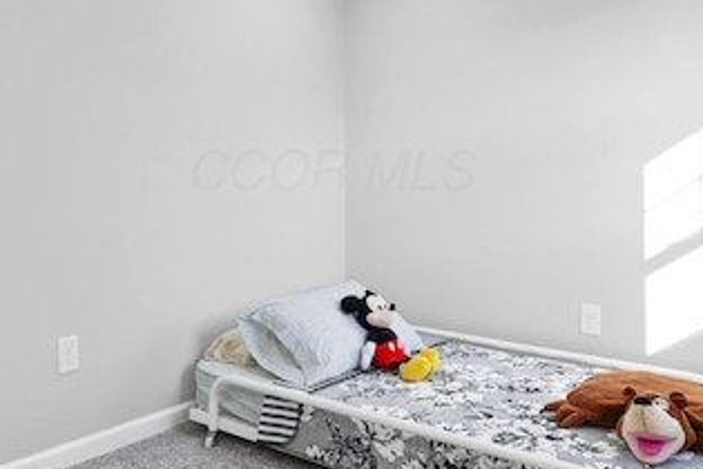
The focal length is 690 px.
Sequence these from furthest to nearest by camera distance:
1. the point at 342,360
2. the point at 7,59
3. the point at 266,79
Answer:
the point at 266,79, the point at 342,360, the point at 7,59

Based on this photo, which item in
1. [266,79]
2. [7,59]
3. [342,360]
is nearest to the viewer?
[7,59]

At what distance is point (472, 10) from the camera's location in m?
3.32

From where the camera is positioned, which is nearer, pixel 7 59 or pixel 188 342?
pixel 7 59

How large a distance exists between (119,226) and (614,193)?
6.78ft

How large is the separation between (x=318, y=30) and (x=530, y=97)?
119cm

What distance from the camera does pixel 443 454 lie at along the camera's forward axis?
2.24 m

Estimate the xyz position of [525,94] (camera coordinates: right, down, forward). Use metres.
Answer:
(0.81, -0.65, 3.20)

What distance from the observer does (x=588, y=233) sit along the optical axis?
308cm

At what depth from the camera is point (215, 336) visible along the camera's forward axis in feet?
10.4

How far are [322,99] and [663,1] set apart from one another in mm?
1701

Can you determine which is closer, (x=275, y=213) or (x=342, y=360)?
(x=342, y=360)

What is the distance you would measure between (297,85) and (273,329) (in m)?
1.32

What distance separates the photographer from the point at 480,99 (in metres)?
3.33

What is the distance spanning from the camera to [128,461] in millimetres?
2665

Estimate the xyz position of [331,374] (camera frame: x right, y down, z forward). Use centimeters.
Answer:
(-8, 53, 275)

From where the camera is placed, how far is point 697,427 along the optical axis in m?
2.16

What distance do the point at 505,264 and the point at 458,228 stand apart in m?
0.29

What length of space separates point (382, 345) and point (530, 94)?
4.35 feet

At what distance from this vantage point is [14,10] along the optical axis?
231 cm

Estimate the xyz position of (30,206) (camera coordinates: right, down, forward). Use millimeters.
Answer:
(-1141, -103, 2429)

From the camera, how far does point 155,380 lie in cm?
293

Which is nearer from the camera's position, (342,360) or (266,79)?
(342,360)
